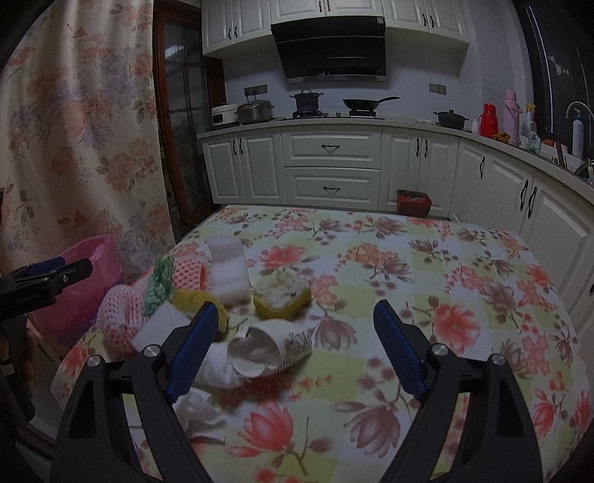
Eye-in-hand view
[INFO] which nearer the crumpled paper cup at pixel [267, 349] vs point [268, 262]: the crumpled paper cup at pixel [267, 349]
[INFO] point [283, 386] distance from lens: 195 mm
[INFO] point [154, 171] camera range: 615 mm
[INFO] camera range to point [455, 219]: 1353 mm
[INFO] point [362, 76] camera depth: 1517 mm
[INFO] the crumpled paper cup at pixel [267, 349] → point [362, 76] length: 2120 mm
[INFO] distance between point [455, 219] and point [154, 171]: 1770 mm
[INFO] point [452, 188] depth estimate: 1366 mm
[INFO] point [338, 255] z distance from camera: 374 mm
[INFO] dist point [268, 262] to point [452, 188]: 1615 mm
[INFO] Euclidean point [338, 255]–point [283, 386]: 232 mm
